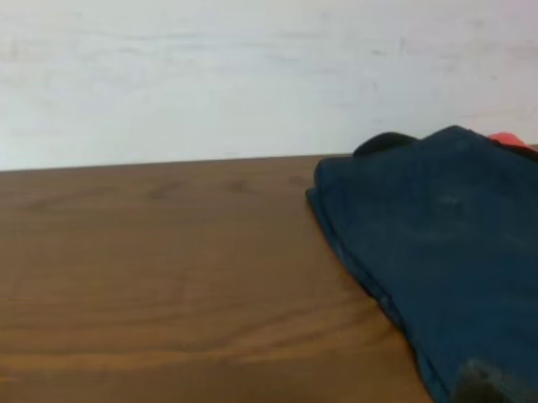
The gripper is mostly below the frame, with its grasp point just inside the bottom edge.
Question: The navy fabric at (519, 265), left of the hand or right of it?
Answer: right

Question: How far to go forward till I'm level with the navy fabric?
Answer: 10.0 inches

